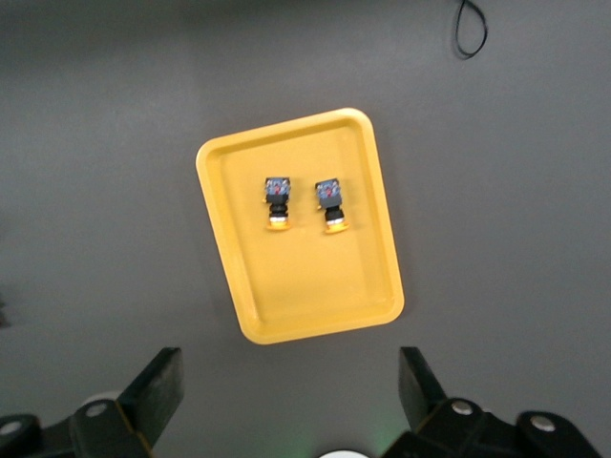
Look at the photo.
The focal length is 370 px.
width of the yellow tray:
26 centimetres
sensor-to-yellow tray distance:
61 centimetres
